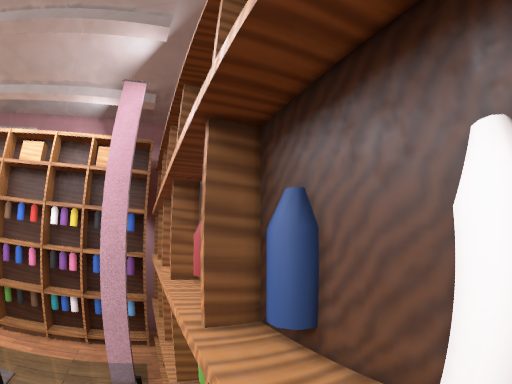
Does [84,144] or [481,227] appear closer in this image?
[481,227]

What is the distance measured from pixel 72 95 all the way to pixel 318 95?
10.527 feet

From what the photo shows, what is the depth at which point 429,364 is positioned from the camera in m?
0.186

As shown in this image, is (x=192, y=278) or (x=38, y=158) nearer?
(x=192, y=278)

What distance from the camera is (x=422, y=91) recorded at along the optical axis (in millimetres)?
238

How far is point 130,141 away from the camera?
2.083 meters

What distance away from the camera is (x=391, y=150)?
0.284 metres

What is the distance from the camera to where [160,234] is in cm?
224.1

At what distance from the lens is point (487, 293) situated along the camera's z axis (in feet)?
0.393

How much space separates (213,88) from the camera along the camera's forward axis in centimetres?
47.3

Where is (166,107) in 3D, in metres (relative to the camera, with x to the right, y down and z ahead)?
(-1.262, -1.192, 3.249)

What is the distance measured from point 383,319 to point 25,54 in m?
3.451

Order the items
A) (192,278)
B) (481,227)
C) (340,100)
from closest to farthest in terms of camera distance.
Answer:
(481,227), (340,100), (192,278)

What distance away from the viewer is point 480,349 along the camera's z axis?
110 mm

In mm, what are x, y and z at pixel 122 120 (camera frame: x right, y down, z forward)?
(-1261, -675, 2074)

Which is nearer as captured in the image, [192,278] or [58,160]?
[192,278]

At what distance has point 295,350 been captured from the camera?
382 mm

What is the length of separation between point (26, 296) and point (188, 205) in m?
3.145

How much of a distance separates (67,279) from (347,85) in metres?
3.584

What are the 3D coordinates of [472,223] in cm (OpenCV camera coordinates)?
(17.2, 2.5, 14.6)

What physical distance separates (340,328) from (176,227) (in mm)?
1000

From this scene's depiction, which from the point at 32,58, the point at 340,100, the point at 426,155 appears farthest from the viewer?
the point at 32,58

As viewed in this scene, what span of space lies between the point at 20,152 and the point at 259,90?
150.93 inches
